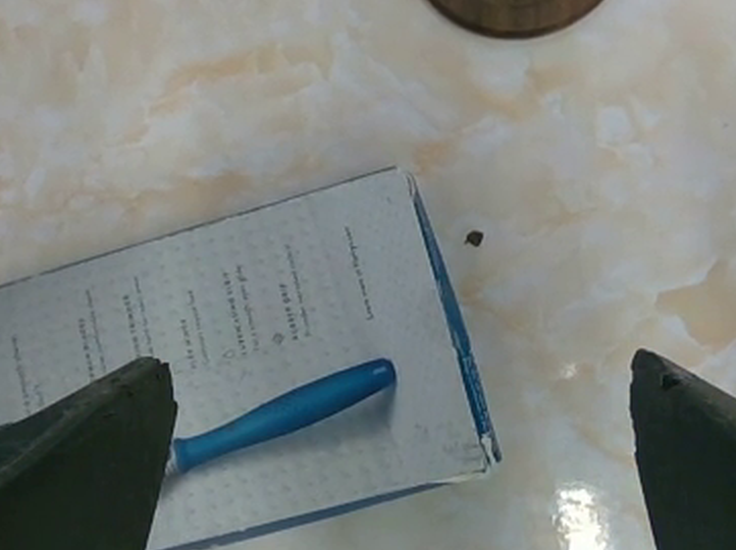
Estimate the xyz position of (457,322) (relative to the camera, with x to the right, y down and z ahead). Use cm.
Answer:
(3.2, 1.7, 28.7)

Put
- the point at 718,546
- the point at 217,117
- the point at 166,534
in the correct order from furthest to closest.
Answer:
the point at 217,117, the point at 166,534, the point at 718,546

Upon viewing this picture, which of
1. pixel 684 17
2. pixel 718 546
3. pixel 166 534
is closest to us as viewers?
pixel 718 546

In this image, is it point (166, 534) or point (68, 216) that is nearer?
point (166, 534)

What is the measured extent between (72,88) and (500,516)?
0.839 ft

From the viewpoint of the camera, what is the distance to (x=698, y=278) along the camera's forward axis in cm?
29.8

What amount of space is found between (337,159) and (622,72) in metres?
0.12

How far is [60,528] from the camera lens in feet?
0.34

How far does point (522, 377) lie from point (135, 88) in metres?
0.20

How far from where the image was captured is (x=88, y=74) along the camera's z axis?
35.2 centimetres

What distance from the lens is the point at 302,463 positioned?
28.3cm

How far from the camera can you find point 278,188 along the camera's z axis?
331mm

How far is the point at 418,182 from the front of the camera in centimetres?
32.1

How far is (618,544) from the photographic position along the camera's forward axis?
29.1 centimetres

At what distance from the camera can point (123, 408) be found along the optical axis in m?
0.13

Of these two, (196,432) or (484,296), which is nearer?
(196,432)

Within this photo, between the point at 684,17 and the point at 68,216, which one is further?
the point at 68,216

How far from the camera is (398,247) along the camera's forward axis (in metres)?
0.28

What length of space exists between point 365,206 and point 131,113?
0.12 m

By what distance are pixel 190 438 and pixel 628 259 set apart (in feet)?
0.58

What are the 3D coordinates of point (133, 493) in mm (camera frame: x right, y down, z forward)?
(-38, 35, 129)

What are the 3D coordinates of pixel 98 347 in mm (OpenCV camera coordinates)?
(-100, 27, 300)

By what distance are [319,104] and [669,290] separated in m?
0.16
